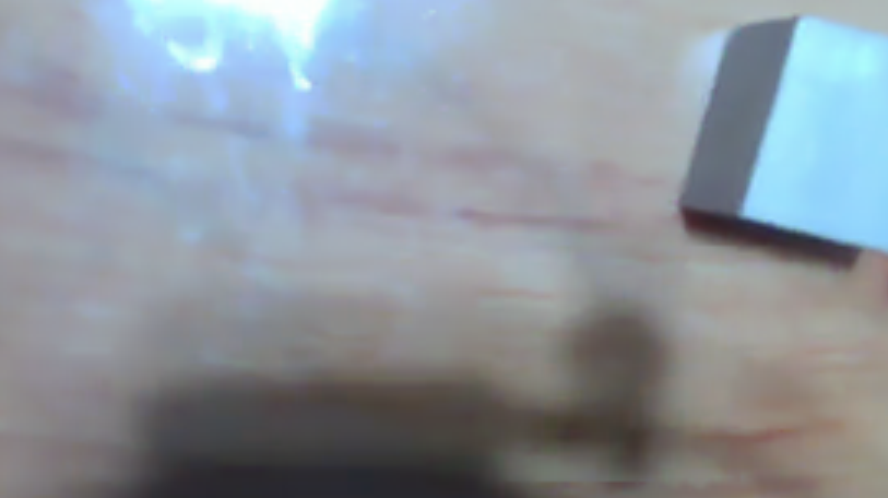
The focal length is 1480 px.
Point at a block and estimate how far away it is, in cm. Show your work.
Location: (840, 109)
Edge pixels: (807, 233), (858, 29)
Span in the image = sqrt((858 - 807)^2 + (233 - 29)^2) = 210 px
Actual span ≈ 5.0 cm
Depth = focal length * actual span / span in the image = 1480 * 5.0 / 210 = 35.2 cm
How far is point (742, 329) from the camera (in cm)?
42.3
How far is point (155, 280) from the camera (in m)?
0.41
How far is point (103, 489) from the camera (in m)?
0.42
